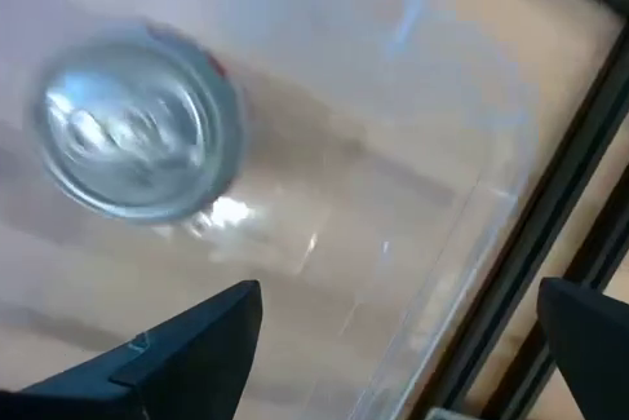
* **lateral move to align with the silver can at (136, 105) (cm):** left: 8
* **the silver can at (136, 105) offset from fingertips along pointing direction (cm):** 4
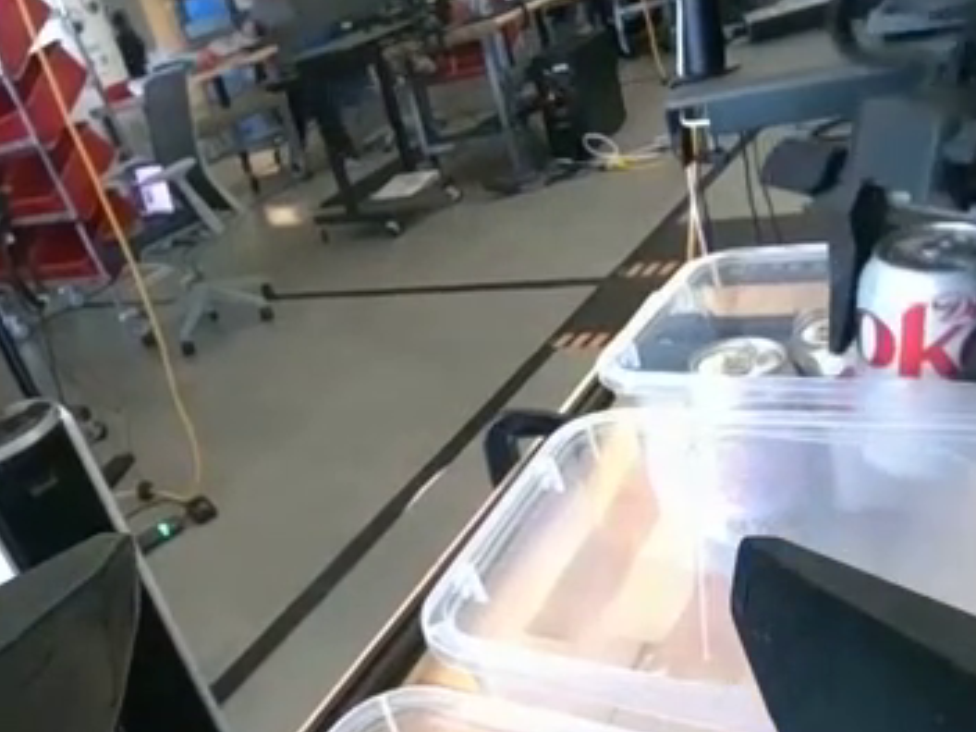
* **lateral move to align with the red can at (927, 281) (cm):** right: 25
* **the red can at (927, 281) offset from fingertips along pointing direction (cm):** 31
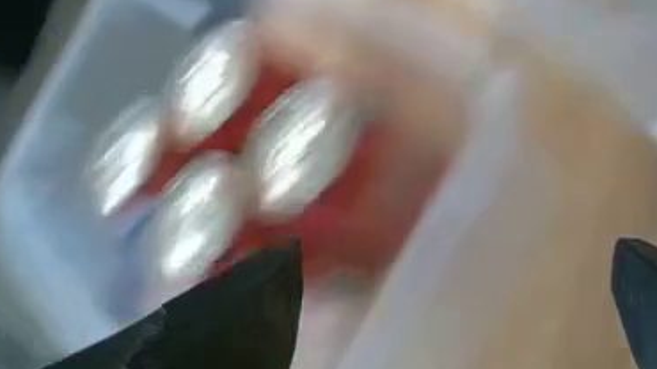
* **lateral move to align with the silver can at (215, 73) (cm):** left: 11
* **the silver can at (215, 73) offset from fingertips along pointing direction (cm):** 20
